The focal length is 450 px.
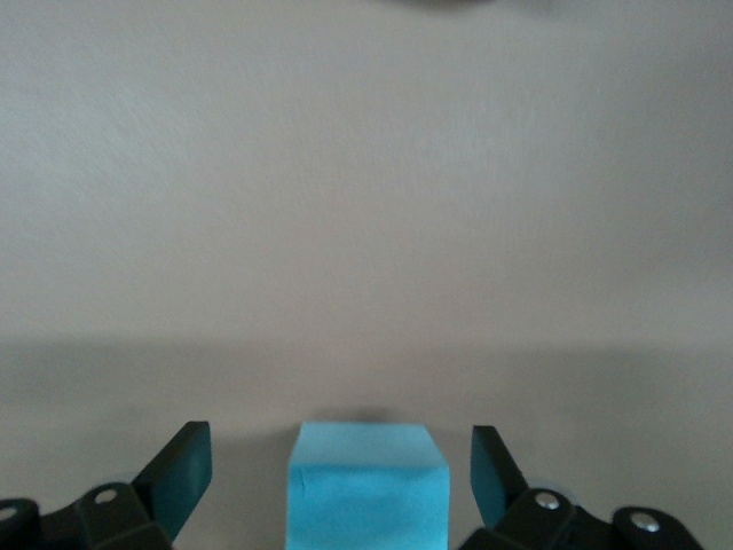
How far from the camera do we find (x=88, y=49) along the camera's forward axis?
201 millimetres

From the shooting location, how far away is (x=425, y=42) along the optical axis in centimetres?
21.0

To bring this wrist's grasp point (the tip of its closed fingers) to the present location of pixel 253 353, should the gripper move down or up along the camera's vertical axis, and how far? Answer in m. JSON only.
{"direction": "up", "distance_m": 0.027}

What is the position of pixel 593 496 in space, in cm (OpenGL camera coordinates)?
(11.8, -11.4, -23.2)

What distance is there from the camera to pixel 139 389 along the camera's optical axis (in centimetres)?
21.3

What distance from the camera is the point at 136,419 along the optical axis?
0.214 metres

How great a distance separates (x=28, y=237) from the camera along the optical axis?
205mm

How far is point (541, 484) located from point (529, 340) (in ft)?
0.249

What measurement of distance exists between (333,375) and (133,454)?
0.105 metres

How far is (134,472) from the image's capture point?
0.215 m

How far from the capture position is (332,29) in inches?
8.15

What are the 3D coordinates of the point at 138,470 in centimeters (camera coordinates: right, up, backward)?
(-11.4, -9.3, -21.5)

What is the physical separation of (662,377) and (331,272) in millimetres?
181

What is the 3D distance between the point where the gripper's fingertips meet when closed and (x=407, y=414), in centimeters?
6.5

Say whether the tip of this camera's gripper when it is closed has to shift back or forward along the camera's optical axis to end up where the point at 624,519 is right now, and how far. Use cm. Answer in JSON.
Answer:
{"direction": "back", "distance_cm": 6.7}

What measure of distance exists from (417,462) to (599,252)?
13.9 centimetres

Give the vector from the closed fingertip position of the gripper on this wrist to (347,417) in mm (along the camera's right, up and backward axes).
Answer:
(-1, -6, -56)

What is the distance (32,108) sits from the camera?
0.659 ft

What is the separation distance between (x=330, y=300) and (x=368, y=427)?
65 millimetres

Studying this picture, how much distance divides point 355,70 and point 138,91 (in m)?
0.101

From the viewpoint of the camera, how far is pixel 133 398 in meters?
0.213

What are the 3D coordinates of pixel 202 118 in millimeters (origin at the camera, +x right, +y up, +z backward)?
(-78, 75, -206)
